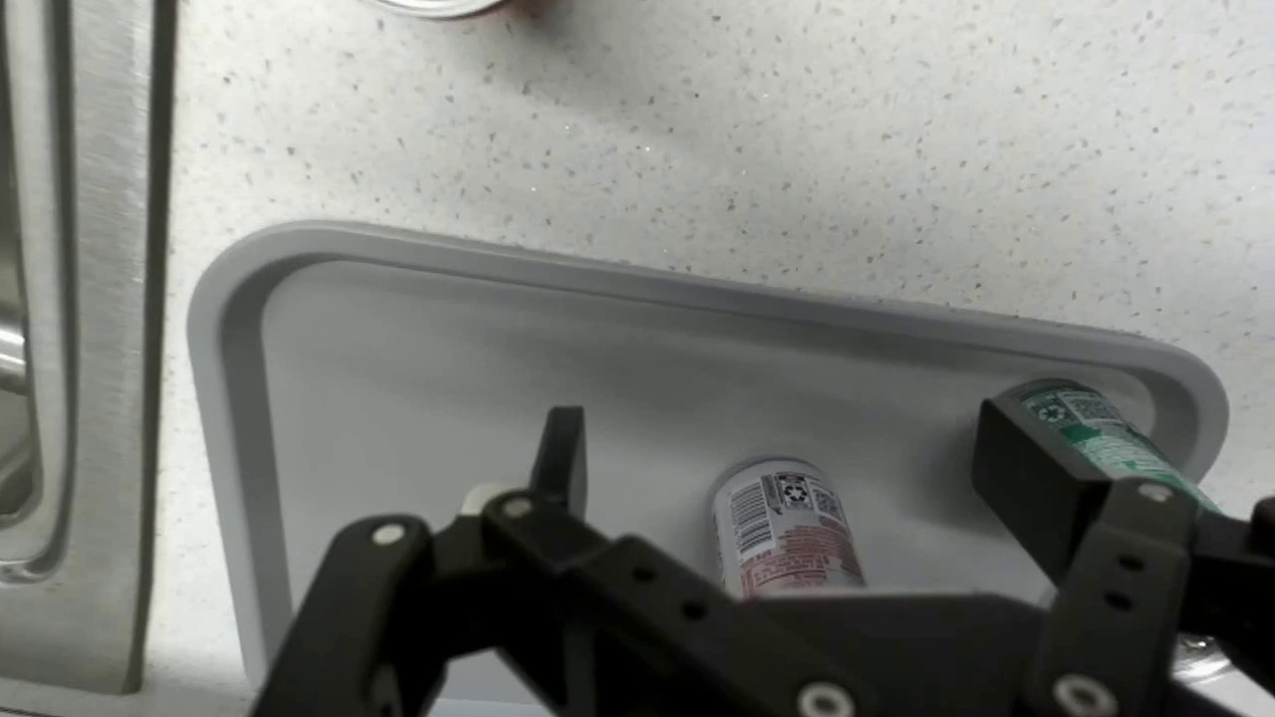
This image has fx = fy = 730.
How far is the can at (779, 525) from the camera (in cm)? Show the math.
Physical size ≈ 5.2 cm
Edge pixels: (716, 534), (845, 517)
Apparent size = √((845 - 716)² + (534 - 517)²) = 130 px
Distance from the camera = focal length × physical size / apparent size = 730 × 5.2 / 130 = 29.2 cm
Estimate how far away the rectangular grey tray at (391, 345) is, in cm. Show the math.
Physical size ≈ 38.9 cm
Edge pixels: (210, 460), (1193, 356)
Apparent size = √((1193 - 210)² + (460 - 356)²) = 988 px
Distance from the camera = focal length × physical size / apparent size = 730 × 38.9 / 988 = 28.7 cm
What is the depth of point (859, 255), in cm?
27.2
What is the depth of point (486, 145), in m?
0.247
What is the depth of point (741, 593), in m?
0.271
